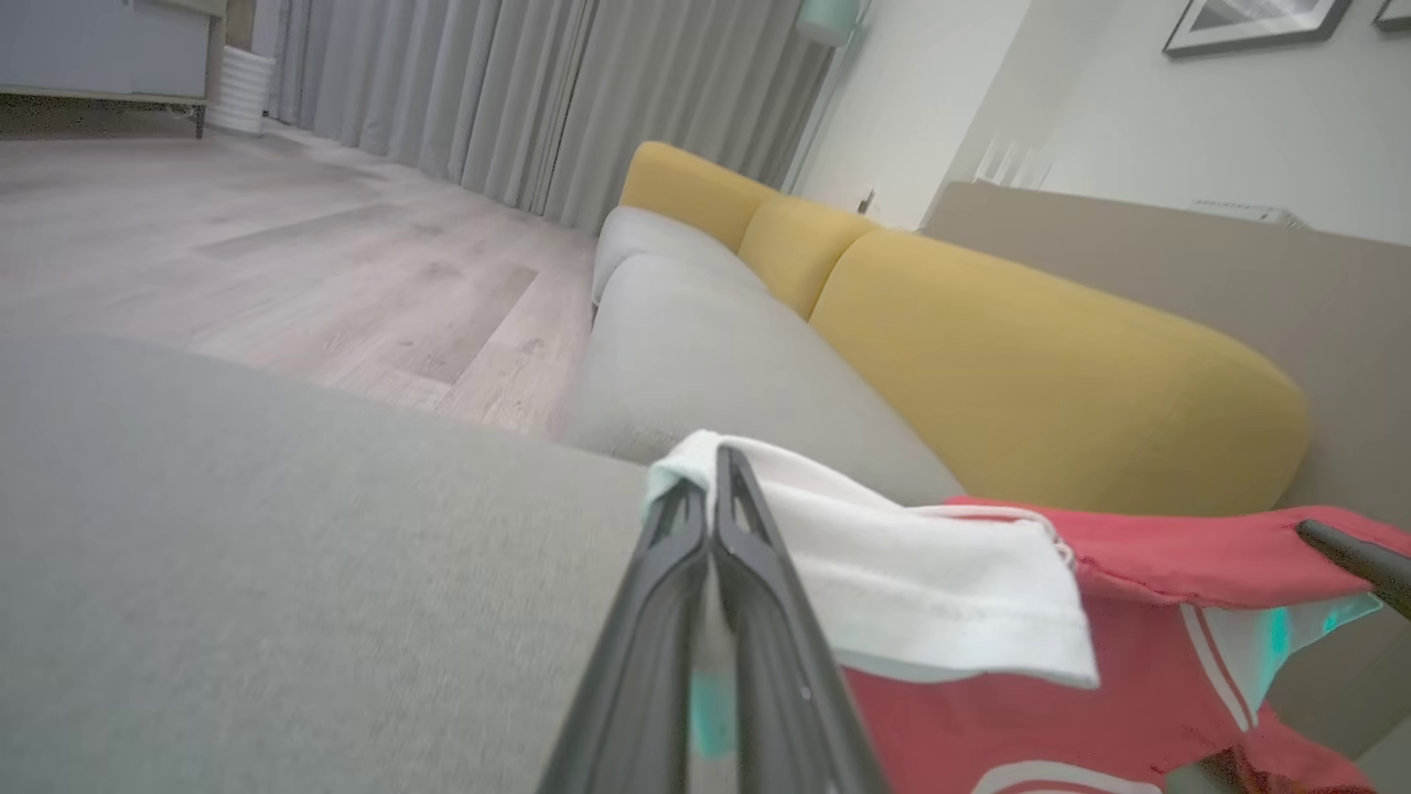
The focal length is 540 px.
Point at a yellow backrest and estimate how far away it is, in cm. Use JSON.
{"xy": [1089, 406], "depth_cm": 70.3}
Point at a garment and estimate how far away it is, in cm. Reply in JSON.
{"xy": [1193, 582], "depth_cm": 19.3}
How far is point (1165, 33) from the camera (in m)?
1.38
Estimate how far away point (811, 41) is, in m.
3.13
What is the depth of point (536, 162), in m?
3.23
